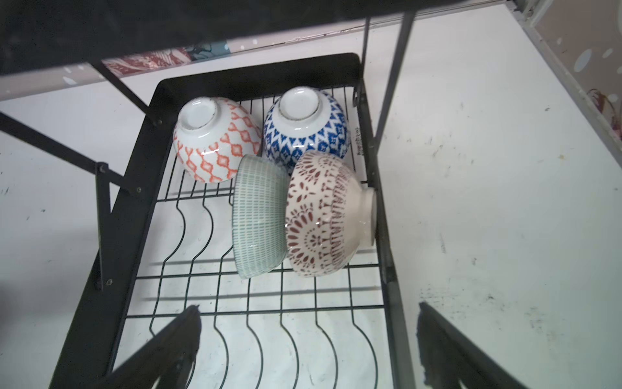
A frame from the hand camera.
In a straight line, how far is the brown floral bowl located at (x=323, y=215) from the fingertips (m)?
0.076 m from the fingertips.
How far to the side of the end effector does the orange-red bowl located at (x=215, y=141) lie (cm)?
11.2 cm left.
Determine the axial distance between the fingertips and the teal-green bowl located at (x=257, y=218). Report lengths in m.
Approx. 0.080 m.
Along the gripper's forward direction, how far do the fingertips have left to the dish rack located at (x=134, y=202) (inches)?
Approx. 6.2 in.
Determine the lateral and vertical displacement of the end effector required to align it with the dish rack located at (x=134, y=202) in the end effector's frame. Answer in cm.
It's 20.5 cm left and 3.5 cm down in the gripper's frame.
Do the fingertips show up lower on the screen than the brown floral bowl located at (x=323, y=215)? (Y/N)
Y.
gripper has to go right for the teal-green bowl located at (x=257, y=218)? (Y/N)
N
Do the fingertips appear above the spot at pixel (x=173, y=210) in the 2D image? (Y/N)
N.
